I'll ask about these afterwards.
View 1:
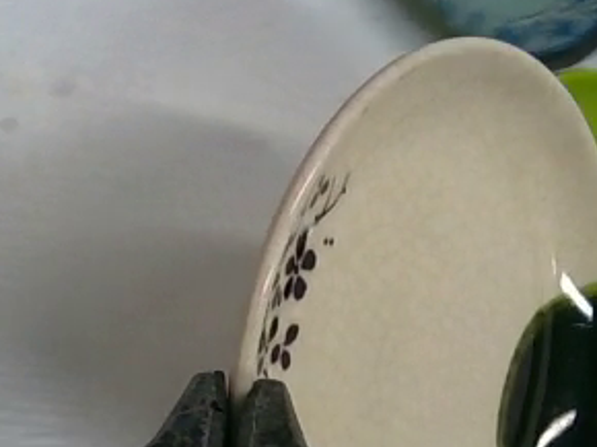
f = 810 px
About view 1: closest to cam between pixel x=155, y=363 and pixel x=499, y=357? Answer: Pixel x=499, y=357.
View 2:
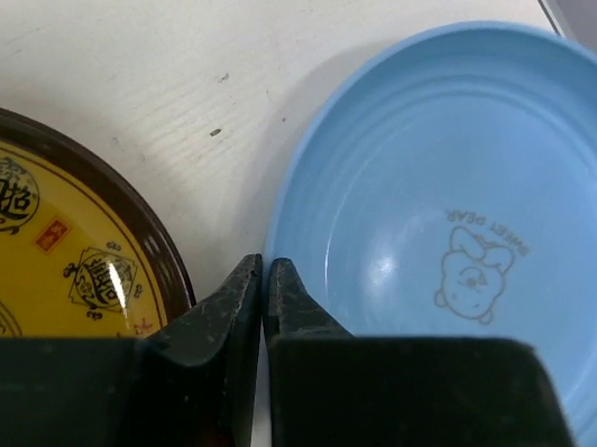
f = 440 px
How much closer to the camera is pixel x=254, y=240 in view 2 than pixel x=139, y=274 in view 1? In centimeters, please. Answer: 9.2 cm.
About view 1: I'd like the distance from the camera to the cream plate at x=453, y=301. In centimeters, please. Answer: 19.7 cm.
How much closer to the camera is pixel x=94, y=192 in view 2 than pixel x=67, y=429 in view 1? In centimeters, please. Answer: 10.7 cm.
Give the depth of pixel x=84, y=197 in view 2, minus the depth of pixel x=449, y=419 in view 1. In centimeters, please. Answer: -6.7 cm.
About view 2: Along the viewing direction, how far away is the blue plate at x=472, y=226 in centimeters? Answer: 18.7 cm.
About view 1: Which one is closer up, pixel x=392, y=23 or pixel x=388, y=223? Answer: Pixel x=388, y=223.
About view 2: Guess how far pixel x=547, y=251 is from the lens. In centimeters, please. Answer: 19.5 cm.
